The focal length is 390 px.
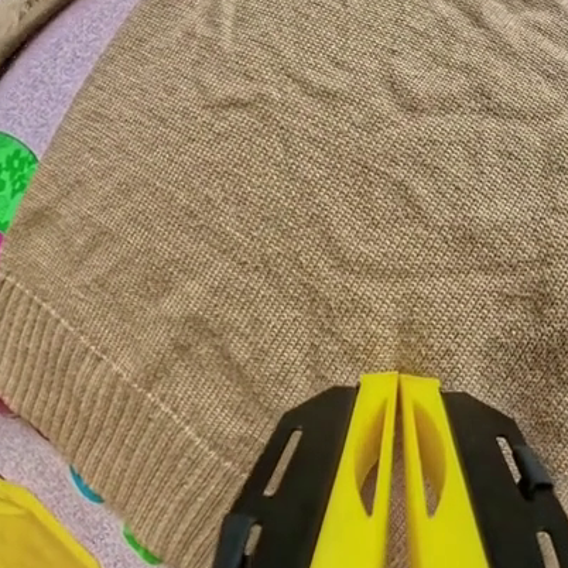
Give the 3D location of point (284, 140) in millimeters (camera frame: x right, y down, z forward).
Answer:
(-2, -89, 245)

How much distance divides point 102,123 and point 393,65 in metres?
0.221

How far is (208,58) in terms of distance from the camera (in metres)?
0.277

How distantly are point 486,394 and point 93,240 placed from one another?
0.929 ft

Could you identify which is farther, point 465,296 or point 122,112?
point 122,112

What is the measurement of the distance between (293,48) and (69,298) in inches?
9.23

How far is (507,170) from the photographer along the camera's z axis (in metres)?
0.196

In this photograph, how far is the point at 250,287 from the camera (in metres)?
0.240

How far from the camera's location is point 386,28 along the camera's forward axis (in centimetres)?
23.6

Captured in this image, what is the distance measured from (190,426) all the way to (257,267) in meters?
0.107

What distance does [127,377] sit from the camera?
26.3 cm

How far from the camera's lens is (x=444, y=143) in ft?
0.692

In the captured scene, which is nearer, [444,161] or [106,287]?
[444,161]

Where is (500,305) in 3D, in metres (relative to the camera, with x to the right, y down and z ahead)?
(0.113, 0.008, 0.187)

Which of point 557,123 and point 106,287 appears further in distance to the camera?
point 106,287

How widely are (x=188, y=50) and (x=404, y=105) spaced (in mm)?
173

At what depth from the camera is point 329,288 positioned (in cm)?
22.1

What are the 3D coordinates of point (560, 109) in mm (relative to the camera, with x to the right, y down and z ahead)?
(152, -114, 189)

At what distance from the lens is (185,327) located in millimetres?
250

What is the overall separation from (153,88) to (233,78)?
0.229 feet

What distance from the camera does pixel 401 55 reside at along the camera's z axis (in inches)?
8.99
